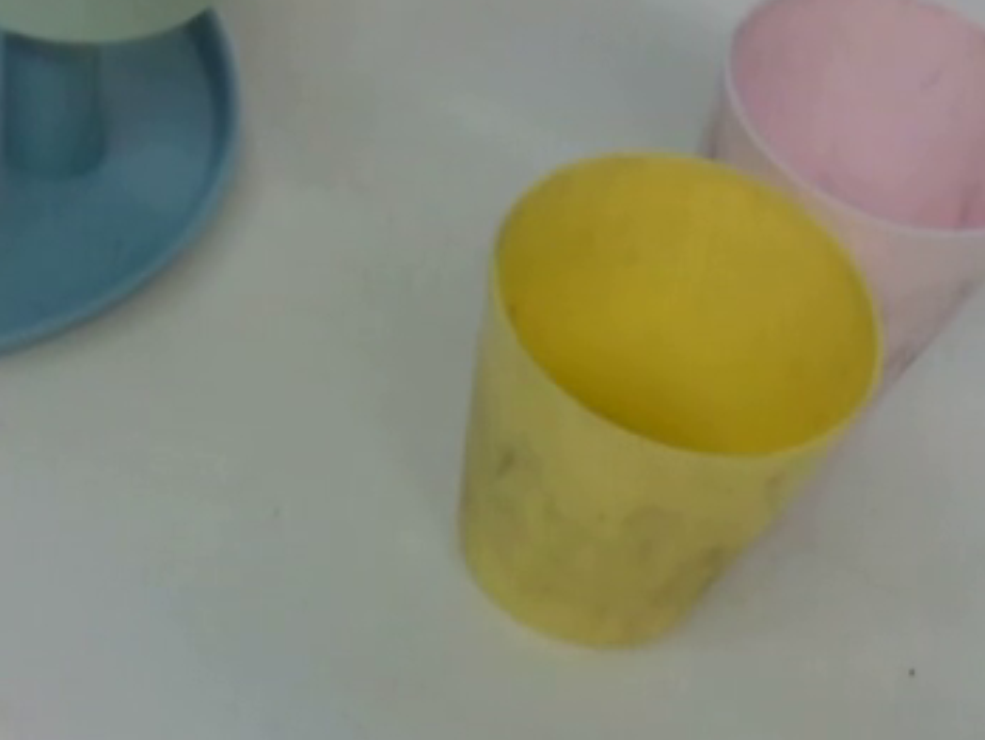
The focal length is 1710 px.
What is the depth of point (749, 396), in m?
0.360
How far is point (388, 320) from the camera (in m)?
0.414
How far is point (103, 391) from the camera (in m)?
0.384
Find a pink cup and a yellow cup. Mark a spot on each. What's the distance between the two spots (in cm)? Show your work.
Pink cup: pixel (870, 100), depth ≈ 39.4 cm
Yellow cup: pixel (681, 331), depth ≈ 36.4 cm
Difference across the image ≈ 7.4 cm
Depth difference = 39.4 - 36.4 = 3.0 cm
Distance = √(difference across the image² + depth difference²) = √(7.4² + 3.0²) = 8.0 cm
